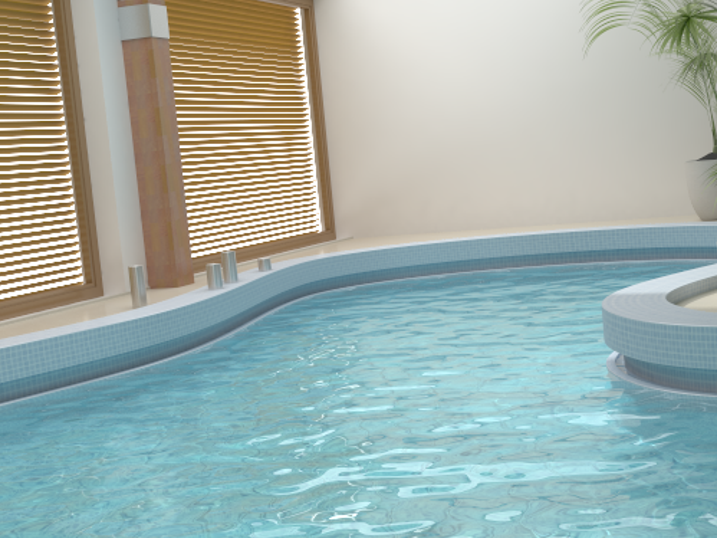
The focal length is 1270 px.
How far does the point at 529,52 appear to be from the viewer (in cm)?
1501

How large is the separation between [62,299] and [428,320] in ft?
10.4

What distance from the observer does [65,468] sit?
5.72 m

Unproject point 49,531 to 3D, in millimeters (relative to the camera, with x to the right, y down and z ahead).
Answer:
(-1120, 954, 4697)

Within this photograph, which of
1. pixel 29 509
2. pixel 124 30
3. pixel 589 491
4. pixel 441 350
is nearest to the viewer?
pixel 589 491

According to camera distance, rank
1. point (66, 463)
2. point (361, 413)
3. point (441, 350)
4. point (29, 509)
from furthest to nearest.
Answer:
point (441, 350)
point (361, 413)
point (66, 463)
point (29, 509)

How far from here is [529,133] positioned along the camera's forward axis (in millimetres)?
15113

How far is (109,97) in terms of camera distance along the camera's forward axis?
11077 mm

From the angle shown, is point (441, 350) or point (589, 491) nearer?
point (589, 491)

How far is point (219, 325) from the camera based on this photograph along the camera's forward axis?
32.2 ft

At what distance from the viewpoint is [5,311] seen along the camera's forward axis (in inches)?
392

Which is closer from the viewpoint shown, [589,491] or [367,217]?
[589,491]

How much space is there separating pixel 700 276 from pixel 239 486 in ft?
12.4

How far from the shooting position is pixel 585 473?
4719 mm

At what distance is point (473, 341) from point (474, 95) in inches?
296

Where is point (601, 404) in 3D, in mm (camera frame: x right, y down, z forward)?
(1138, 636, 5913)

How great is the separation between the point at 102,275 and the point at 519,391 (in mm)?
5686

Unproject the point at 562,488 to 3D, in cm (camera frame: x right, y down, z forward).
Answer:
(74, 79, 456)

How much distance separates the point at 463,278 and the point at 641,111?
3705mm

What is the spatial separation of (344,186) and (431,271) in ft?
11.1

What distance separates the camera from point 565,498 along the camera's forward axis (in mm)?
4425

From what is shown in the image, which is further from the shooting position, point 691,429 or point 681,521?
point 691,429

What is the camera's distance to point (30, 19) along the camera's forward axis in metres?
11.0
